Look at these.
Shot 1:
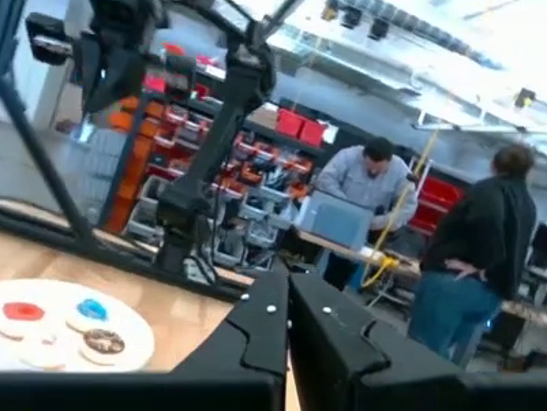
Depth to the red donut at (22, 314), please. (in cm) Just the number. 43.1
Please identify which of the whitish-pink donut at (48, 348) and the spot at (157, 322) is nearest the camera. whitish-pink donut at (48, 348)
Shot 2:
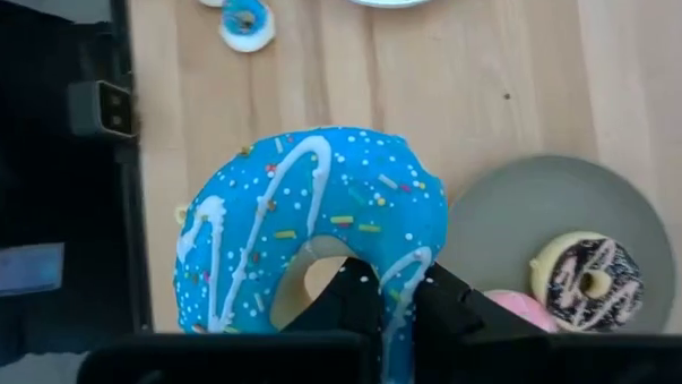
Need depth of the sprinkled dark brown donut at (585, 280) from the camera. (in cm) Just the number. 29.2
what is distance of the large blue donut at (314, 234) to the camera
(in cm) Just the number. 8.9
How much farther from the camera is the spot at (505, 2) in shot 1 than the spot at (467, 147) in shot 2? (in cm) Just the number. 324.1
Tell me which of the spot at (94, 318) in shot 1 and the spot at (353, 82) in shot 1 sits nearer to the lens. spot at (94, 318) in shot 1
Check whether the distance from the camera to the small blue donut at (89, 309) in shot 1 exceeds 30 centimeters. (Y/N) Y
